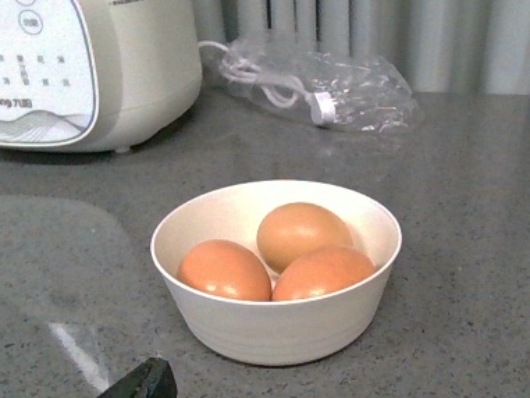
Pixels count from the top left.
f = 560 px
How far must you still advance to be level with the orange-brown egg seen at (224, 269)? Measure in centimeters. 13.5 centimeters.
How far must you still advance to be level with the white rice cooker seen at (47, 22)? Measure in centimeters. 33.3 centimeters.
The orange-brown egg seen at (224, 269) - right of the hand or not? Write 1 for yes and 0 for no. 0
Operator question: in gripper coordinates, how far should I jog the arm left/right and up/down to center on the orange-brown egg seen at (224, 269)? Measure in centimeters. Left 6.2 centimeters, down 6.1 centimeters.
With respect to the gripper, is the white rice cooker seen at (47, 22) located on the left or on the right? Left.
